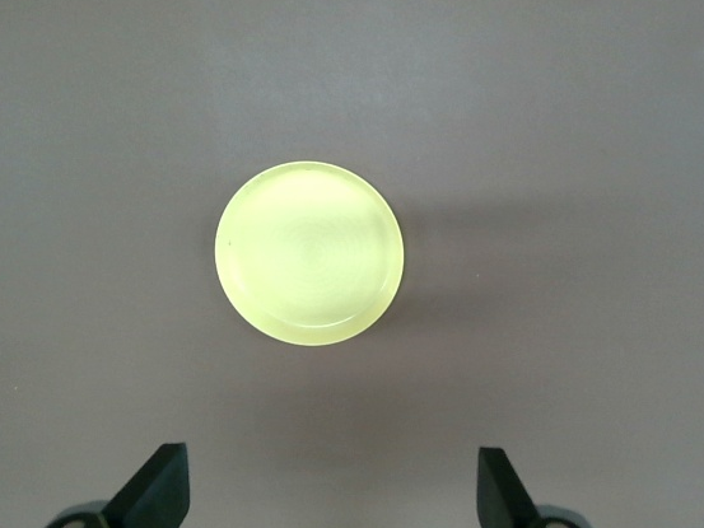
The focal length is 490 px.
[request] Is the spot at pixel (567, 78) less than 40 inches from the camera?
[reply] Yes
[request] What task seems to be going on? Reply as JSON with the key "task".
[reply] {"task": "possibly reaching for the yellow-green plate"}
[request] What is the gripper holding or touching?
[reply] The gripper doesn't appear to be holding or touching anything.
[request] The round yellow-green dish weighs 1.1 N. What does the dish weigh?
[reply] The dish weighs 1.1 N.
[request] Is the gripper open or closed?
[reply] Wide open
